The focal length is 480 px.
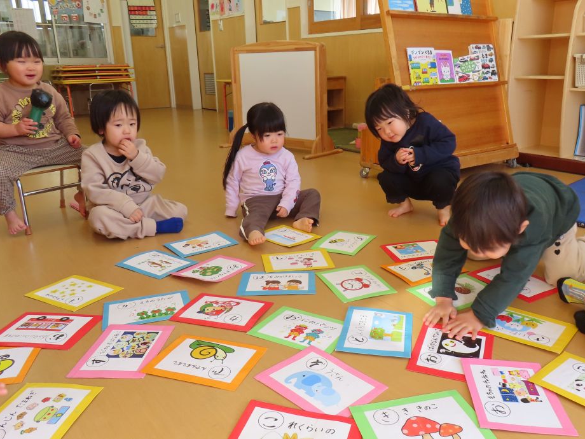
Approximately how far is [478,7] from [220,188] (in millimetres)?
1971

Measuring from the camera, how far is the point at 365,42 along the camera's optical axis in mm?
4610

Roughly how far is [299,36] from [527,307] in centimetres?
458

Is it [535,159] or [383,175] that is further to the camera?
[535,159]

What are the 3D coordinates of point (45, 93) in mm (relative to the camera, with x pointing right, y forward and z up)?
(-1139, 2186, 582)

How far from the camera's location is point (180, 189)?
2.84 m

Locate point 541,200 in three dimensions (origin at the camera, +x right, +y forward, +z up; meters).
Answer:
(0.62, 1.19, 0.05)

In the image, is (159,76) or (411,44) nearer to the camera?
(411,44)

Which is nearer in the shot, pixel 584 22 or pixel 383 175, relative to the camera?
pixel 383 175

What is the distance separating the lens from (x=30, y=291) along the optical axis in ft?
5.22

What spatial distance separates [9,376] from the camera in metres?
1.13

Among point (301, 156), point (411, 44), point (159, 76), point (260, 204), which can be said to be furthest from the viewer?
point (159, 76)

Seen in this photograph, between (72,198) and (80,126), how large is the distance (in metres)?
3.59

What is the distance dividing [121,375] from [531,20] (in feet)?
10.3

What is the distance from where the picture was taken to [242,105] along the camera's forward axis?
4.20m

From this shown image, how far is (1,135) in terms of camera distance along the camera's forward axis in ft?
6.96

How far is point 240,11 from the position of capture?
244 inches

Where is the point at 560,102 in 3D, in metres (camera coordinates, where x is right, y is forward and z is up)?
(1.82, 3.25, 0.80)

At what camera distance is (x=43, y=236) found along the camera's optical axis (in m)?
2.15

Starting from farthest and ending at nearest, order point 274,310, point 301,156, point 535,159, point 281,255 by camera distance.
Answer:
point 301,156
point 535,159
point 281,255
point 274,310

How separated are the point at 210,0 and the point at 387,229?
6.00 metres

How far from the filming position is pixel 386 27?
2.52 m

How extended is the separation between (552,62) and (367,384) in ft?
9.94
